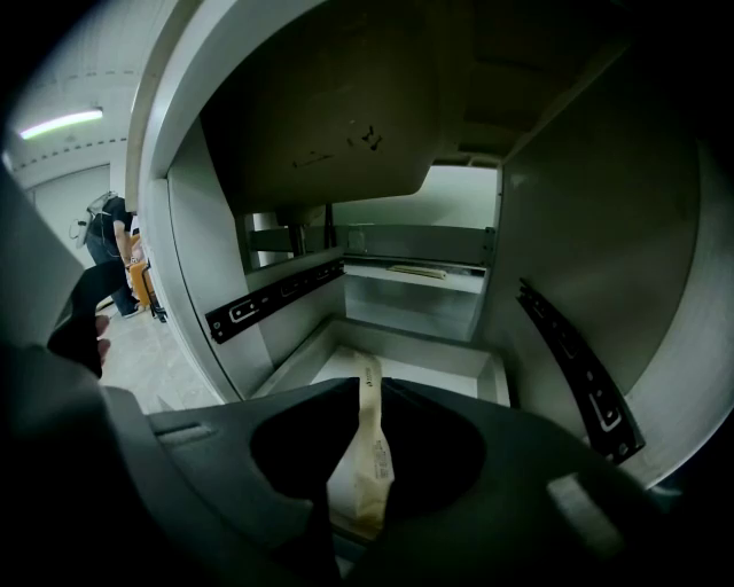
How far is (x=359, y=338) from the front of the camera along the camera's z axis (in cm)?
25.5

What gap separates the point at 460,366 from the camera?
0.687 feet

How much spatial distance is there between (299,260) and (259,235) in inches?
25.48

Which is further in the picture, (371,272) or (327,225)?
(371,272)

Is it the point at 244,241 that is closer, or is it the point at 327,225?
the point at 327,225

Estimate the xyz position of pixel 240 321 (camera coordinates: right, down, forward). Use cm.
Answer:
(-12.1, 2.7, 14.2)

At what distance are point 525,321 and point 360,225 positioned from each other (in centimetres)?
42.4

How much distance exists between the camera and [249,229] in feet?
2.236

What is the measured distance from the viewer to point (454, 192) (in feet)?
1.457

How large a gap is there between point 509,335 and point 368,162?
284 mm

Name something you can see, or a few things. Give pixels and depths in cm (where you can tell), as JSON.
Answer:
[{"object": "shallow white tray", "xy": [418, 358], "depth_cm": 22.9}, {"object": "white shelf", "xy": [413, 276], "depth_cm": 53.5}, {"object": "flat cream paper packet", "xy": [365, 464]}]

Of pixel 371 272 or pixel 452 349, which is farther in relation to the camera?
pixel 371 272

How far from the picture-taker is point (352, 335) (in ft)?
0.844

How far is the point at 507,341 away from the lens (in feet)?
0.688

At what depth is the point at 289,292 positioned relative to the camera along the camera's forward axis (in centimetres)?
19.7

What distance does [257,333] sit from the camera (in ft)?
0.540

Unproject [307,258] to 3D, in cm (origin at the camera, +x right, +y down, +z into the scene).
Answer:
(-7.9, -4.6, 22.0)

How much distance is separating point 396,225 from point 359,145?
0.328 m
